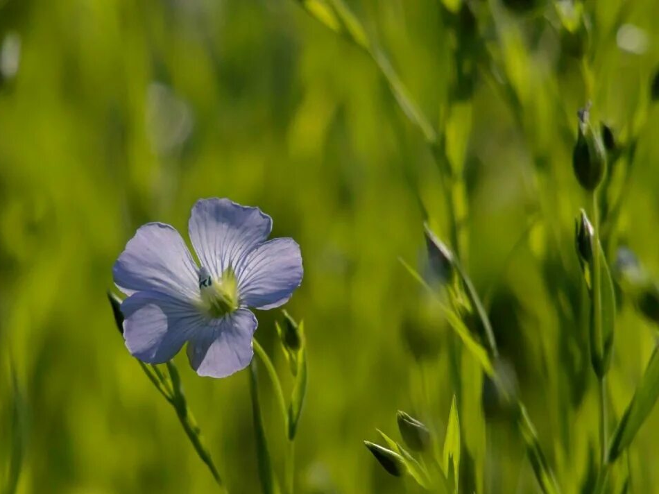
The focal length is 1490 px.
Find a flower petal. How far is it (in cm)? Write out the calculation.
Position in the image: (225, 232)
Opposite edges: (191, 243), (271, 218)
Apparent span = sqrt((271 - 191)^2 + (243 - 218)^2) = 84 px
Physical span: about 1.1 cm
Distance = focal length * physical span / apparent span = 1490 * 1.1 / 84 = 19.5 cm
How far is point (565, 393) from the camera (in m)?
0.23
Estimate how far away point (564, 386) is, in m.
0.23
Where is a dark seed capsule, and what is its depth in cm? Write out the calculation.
Position in the image: (588, 154)
Opposite edges: (584, 108), (591, 190)
Apparent span = sqrt((591 - 584)^2 + (190 - 108)^2) = 82 px
Physical span: about 1.1 cm
Distance = focal length * physical span / apparent span = 1490 * 1.1 / 82 = 20.0 cm
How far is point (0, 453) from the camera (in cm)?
23.1
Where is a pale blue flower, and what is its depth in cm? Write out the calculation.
Position in the image: (204, 286)
Opposite edges: (125, 340), (289, 238)
Apparent span = sqrt((289 - 125)^2 + (340 - 238)^2) = 193 px
Physical span: about 2.4 cm
Distance = focal length * physical span / apparent span = 1490 * 2.4 / 193 = 18.5 cm
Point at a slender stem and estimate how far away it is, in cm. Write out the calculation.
Position in the image: (273, 382)
Opposite edges: (255, 338), (288, 436)
Apparent span = sqrt((288 - 255)^2 + (436 - 338)^2) = 103 px
Physical span: about 1.3 cm
Distance = focal length * physical span / apparent span = 1490 * 1.3 / 103 = 18.8 cm
